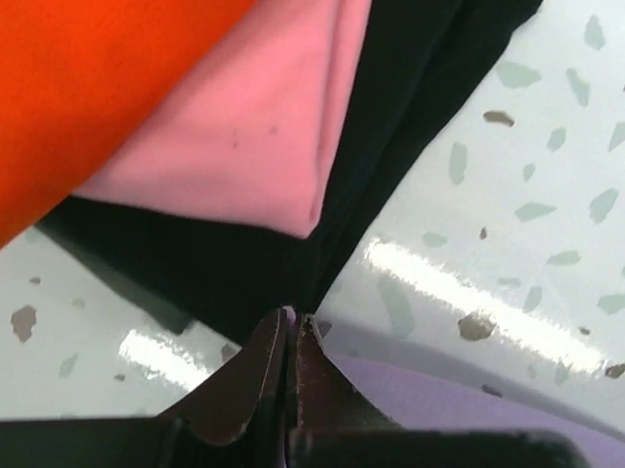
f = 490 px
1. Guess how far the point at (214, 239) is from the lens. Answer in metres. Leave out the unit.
0.186
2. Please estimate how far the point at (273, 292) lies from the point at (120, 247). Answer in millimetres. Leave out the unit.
60
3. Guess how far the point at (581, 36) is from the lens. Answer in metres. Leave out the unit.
0.225
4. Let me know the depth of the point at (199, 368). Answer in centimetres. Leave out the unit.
22.6
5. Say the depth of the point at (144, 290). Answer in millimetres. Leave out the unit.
210
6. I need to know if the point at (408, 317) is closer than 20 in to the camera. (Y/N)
Y
